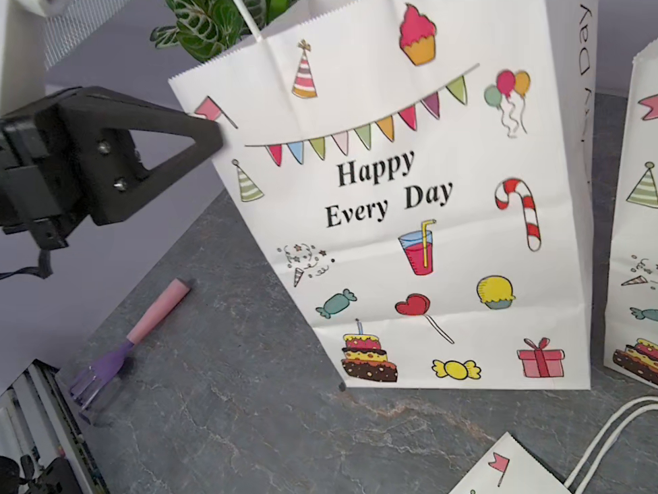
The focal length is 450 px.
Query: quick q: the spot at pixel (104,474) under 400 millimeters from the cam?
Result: no
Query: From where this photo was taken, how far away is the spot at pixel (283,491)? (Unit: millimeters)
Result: approx. 437 millimeters
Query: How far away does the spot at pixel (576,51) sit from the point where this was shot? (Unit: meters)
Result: approx. 0.219 meters
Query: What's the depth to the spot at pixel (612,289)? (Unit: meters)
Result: approx. 0.282 meters
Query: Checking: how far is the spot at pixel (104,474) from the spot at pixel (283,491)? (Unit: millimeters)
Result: approx. 256 millimeters
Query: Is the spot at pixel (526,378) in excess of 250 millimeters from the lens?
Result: yes
